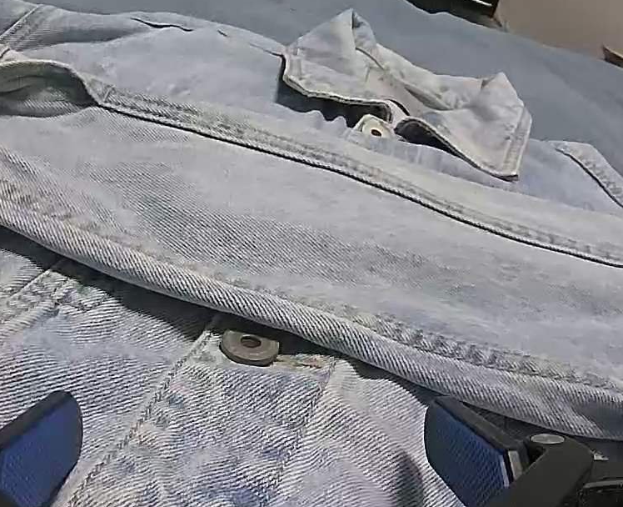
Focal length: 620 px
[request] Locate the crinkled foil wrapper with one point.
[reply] The camera can't see the crinkled foil wrapper from here.
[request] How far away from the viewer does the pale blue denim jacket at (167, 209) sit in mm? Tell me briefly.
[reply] Close to 233 mm.
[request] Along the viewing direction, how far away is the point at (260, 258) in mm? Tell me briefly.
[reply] About 227 mm from the camera.
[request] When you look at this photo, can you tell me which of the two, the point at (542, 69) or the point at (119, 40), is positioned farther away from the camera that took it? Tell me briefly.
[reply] The point at (542, 69) is further.
